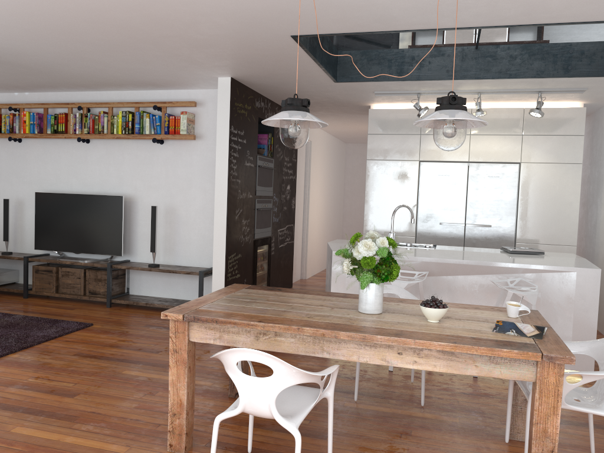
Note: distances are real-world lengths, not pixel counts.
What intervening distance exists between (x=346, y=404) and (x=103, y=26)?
3.13 metres

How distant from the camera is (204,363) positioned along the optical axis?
13.5 ft

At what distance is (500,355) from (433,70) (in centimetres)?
347

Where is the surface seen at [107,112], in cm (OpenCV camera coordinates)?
(-229, -133, 613)

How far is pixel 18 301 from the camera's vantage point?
609cm

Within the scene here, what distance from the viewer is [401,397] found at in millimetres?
3577

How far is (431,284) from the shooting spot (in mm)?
4494

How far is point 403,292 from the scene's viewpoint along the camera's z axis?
3856mm

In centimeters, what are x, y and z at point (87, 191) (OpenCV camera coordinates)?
(-261, -43, 637)

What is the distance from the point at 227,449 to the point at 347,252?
3.99 ft

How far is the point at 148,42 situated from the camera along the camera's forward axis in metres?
4.11

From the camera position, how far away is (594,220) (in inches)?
241

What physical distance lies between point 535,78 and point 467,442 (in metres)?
3.40

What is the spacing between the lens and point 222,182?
531 centimetres

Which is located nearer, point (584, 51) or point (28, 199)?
point (584, 51)

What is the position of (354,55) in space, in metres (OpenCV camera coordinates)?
(0.52, -1.70, 5.18)

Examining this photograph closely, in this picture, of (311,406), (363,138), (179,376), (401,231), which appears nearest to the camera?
(311,406)

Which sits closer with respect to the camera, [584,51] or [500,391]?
[500,391]

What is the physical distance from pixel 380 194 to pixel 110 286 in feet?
10.9

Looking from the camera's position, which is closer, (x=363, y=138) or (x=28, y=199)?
(x=28, y=199)

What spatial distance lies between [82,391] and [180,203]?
9.60ft

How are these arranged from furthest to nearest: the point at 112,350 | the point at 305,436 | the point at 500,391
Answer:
the point at 112,350
the point at 500,391
the point at 305,436

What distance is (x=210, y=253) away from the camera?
597cm
